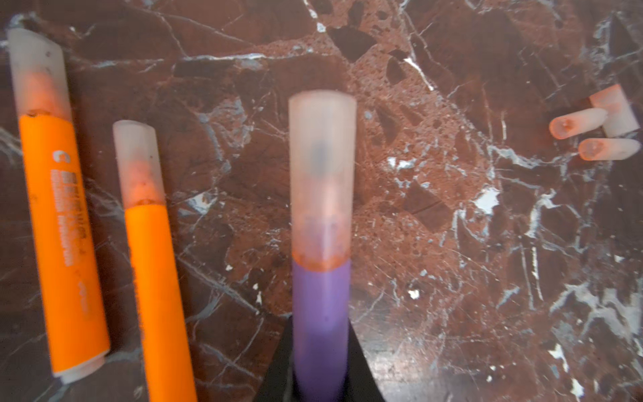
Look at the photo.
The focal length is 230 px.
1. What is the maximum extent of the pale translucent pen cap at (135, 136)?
1.4 inches
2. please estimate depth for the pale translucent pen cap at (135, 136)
3.9 inches
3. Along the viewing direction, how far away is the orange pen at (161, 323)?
3.7 inches
